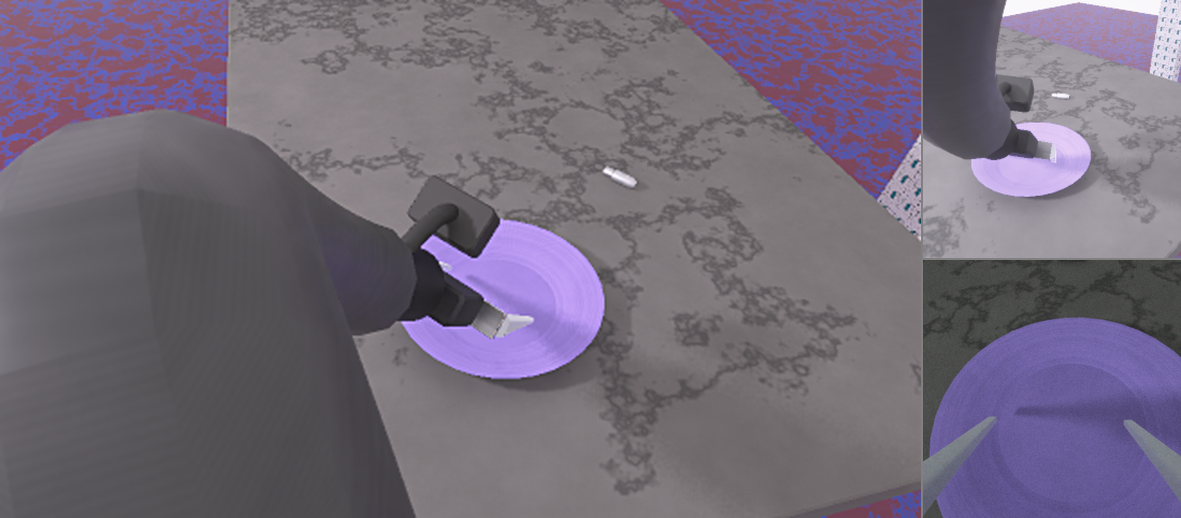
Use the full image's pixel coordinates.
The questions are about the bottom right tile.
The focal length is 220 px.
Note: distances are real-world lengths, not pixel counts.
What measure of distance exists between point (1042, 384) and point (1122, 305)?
0.453 ft

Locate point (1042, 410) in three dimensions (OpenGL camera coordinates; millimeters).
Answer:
(-8, -18, -177)

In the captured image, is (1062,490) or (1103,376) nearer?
(1062,490)

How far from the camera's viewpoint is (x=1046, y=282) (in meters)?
0.28

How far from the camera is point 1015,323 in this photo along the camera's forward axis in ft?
0.81

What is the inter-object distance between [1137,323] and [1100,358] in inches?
2.76

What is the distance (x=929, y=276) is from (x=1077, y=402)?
300mm

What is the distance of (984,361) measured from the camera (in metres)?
0.19

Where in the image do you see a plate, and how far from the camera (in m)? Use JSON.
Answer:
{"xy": [1075, 424], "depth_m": 0.168}

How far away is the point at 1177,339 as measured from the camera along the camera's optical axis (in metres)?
0.21

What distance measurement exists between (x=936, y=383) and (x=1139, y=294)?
24.4 centimetres

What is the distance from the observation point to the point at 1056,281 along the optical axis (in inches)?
11.16

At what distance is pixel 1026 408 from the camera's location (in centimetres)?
18.0

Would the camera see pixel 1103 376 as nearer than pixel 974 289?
Yes

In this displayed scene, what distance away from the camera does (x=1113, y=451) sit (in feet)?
0.51

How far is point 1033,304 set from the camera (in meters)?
0.26

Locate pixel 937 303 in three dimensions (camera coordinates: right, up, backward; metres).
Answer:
(-0.147, 0.110, -0.279)
